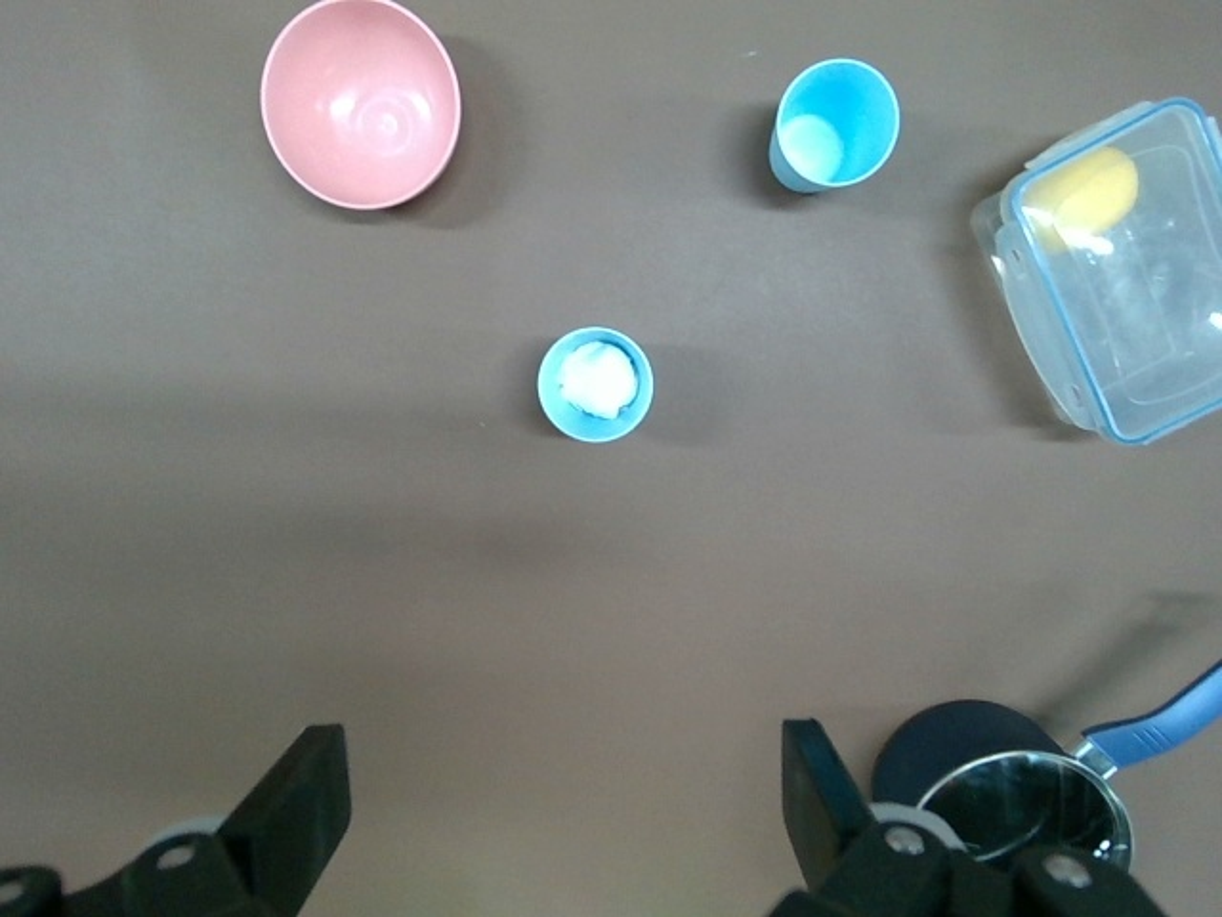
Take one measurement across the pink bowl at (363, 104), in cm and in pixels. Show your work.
Actual size ≈ 13.1 cm
Edge pixels: (262, 105), (459, 105)
Apparent size = 459 − 262 = 197 px
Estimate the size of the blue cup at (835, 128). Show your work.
Actual size ≈ 8.6 cm
Edge pixels: (835, 60), (835, 186)
Apparent size = 186 − 60 = 126 px
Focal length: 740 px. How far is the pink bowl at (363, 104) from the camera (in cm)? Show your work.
Depth = focal length × actual size / apparent size = 740 × 13.1 / 197 = 49.2 cm
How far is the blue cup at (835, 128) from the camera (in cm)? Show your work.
Depth = focal length × actual size / apparent size = 740 × 8.6 / 126 = 50.5 cm
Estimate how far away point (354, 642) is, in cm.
61.3
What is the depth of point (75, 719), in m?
0.631
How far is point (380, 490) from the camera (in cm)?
58.8
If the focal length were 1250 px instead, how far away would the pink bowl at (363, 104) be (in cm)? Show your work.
Depth = focal length × actual size / apparent size = 1250 × 13.1 / 197 = 83.1 cm
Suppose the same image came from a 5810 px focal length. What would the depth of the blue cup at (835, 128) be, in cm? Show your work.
Depth = focal length × actual size / apparent size = 5810 × 8.6 / 126 = 396.6 cm
